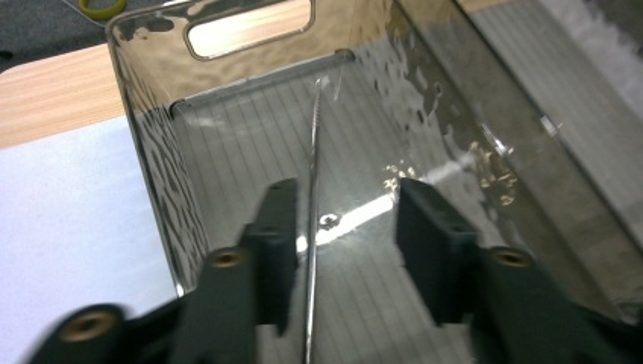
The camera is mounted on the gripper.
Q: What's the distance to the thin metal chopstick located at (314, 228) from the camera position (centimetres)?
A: 21.0 centimeters
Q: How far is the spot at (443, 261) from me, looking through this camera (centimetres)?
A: 7.6 centimeters
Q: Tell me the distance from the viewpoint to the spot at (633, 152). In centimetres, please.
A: 24.3 centimeters
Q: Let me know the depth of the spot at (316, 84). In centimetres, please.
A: 25.3 centimeters
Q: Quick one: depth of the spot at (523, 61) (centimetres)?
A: 27.2 centimeters
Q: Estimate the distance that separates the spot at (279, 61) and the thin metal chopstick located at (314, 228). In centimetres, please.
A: 13.2 centimeters
